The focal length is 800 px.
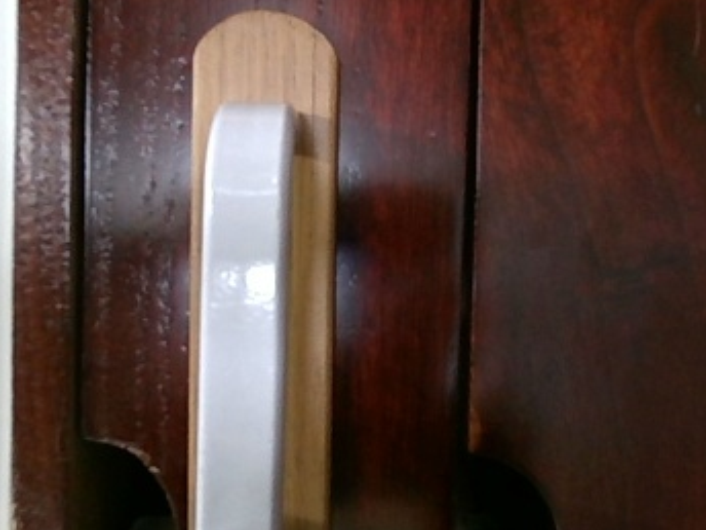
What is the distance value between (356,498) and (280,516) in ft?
0.11

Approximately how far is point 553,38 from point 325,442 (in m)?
0.10

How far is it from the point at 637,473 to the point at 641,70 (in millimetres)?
84

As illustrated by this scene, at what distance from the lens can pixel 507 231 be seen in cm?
16.4

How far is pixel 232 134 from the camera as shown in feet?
0.45

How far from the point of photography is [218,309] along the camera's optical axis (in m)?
0.14

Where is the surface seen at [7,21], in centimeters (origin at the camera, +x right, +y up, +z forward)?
(-7.2, 5.1, 16.6)

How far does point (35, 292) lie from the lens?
16.8 cm

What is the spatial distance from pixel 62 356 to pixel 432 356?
0.08m

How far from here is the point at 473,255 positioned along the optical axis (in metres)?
0.16

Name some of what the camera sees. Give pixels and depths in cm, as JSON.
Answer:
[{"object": "white loop handle", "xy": [243, 430], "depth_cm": 13.7}]

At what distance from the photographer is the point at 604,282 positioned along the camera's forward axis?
0.538ft

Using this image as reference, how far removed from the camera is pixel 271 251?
135 mm

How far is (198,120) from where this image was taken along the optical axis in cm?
16.3

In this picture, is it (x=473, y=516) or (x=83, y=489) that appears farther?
(x=83, y=489)

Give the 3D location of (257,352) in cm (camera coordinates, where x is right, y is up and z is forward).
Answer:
(-1.6, -1.5, 13.6)
